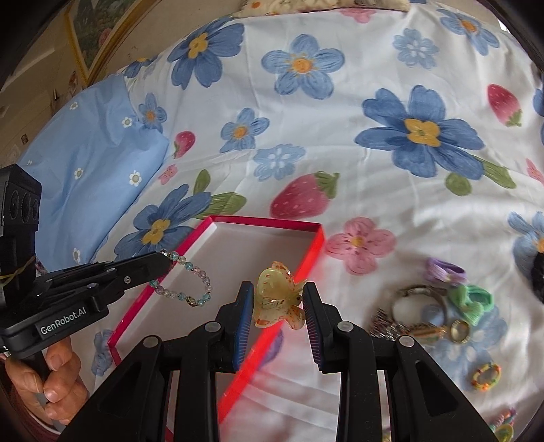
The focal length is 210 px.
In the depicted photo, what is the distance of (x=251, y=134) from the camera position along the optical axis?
468 mm

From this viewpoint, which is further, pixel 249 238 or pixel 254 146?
pixel 254 146

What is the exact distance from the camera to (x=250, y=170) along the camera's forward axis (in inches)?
16.90

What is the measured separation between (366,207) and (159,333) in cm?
32.6

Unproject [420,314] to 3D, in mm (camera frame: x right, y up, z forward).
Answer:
(134, -76, 150)

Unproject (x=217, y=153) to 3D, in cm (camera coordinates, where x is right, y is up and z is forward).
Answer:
(-15.3, 20.7, 50.4)

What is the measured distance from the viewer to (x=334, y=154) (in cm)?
35.7

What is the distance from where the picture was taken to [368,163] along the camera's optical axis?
12.29 inches

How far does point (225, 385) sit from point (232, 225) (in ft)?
0.787

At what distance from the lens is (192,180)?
1.613 feet

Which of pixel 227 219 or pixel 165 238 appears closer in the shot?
pixel 227 219

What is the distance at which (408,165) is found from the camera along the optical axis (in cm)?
28.1

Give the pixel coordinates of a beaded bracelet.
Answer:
[190, 285]

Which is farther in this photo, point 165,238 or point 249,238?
point 165,238

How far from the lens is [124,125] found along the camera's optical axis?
23.35 inches

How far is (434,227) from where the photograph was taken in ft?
0.638

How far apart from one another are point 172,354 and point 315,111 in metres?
0.485

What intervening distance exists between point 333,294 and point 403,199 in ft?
0.521
